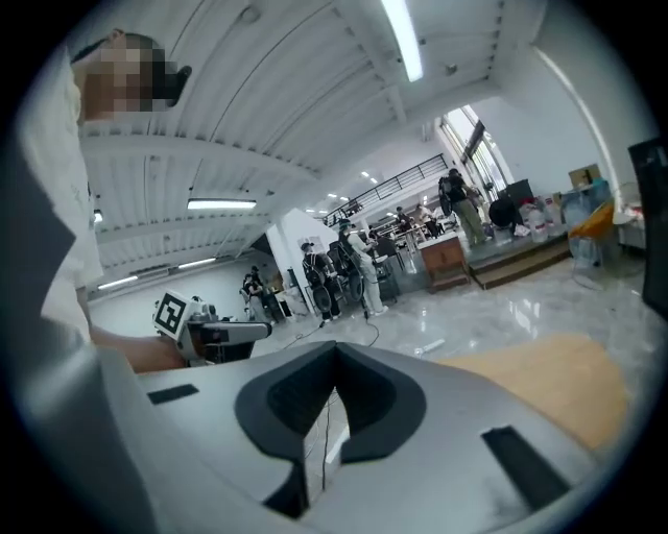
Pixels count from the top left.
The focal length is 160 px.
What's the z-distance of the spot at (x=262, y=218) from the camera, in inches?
The depth is 154.0in.
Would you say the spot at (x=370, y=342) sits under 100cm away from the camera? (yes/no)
No
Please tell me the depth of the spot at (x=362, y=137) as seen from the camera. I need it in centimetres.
245.2cm.
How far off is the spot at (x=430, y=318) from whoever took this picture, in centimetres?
Somewhere near 170.5cm.
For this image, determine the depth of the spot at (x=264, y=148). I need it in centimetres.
About 192.2cm.
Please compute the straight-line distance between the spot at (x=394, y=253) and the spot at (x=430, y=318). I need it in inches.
Roughly 71.8in in a straight line.
